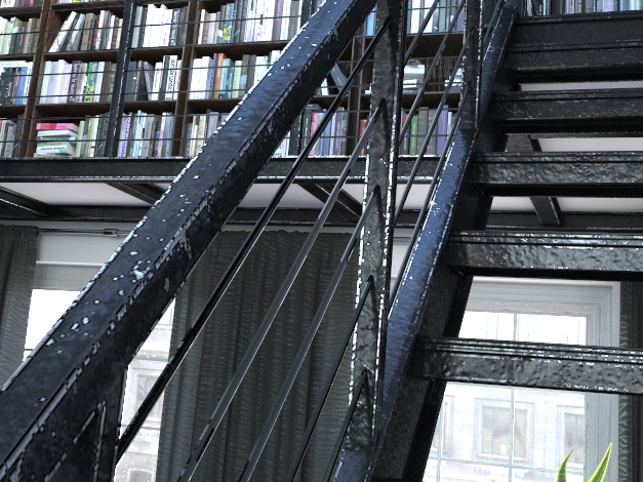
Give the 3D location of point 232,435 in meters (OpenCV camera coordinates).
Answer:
(-0.42, 0.90, 4.30)

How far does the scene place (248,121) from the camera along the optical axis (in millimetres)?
668

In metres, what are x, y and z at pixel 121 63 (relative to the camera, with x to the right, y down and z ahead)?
(-0.86, -0.77, 3.87)

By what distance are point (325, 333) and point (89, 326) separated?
3.81 m

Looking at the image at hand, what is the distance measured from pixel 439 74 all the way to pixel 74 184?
6.00 ft

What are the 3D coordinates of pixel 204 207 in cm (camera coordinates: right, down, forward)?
(-7, -2, 58)

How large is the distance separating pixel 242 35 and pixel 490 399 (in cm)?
211

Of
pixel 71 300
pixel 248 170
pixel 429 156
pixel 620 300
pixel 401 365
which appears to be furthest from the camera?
pixel 71 300

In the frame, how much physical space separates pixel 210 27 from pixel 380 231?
3.74m

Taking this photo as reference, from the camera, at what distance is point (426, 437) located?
124 cm

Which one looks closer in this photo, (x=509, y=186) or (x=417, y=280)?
(x=417, y=280)

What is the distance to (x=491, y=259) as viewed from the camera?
4.50 ft

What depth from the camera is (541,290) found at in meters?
4.18

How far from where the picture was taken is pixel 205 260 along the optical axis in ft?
14.7

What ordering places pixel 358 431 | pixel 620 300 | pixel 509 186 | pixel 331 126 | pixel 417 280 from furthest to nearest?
pixel 331 126
pixel 620 300
pixel 509 186
pixel 417 280
pixel 358 431

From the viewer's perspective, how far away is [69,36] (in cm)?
482

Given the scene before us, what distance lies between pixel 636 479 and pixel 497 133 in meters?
2.38

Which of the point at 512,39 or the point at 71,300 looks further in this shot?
the point at 71,300

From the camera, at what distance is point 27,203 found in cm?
474

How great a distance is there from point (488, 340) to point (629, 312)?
2.87 meters

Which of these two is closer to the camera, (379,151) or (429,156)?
(379,151)

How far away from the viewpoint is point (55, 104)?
4726mm

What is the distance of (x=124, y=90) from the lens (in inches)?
152
